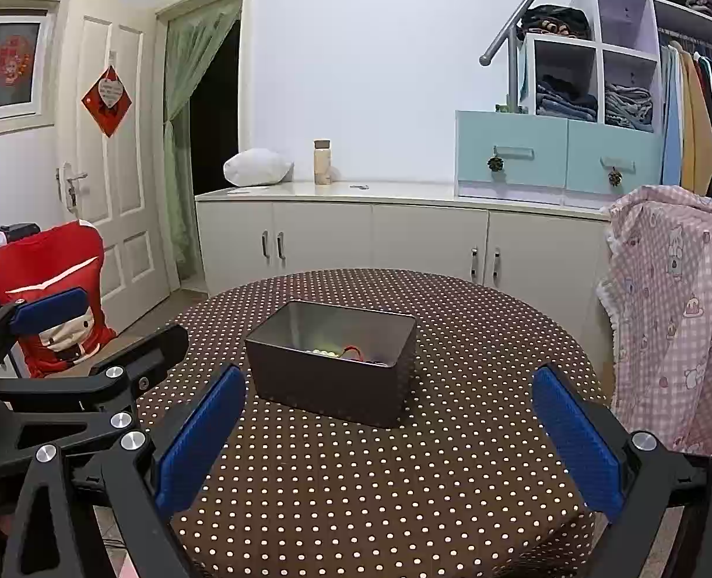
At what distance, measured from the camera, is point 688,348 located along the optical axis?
496mm

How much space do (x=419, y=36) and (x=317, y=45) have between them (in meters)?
0.49

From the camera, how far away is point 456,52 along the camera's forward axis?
48.40 inches

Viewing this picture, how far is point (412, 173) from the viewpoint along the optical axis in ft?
4.93

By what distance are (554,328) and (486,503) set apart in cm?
29.9

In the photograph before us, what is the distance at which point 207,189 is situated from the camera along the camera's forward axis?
7.994ft

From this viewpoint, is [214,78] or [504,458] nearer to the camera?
[504,458]

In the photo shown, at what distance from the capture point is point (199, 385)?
1.153 ft

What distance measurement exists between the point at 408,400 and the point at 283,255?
1062 millimetres

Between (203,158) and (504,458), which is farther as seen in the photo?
(203,158)

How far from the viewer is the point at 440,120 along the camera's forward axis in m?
1.37

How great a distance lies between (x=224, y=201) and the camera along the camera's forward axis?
52.07 inches

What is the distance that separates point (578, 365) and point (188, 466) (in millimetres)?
401

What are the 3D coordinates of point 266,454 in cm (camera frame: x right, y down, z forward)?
(-7.5, 13.7, 27.0)

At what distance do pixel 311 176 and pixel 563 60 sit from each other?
1242mm

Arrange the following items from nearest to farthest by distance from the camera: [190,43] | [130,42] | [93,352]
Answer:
1. [93,352]
2. [130,42]
3. [190,43]

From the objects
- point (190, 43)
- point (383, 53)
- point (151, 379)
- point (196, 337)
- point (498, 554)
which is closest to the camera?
point (151, 379)

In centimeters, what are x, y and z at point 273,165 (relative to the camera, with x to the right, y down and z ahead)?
(-38.4, -55.3, 154.5)

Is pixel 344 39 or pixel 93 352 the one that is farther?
pixel 344 39

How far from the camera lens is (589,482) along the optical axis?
66 mm

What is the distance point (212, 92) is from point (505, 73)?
1.92 meters

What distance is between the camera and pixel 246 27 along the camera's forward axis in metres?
1.49

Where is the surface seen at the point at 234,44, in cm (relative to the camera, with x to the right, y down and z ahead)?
(-81.4, -152.1, 180.7)
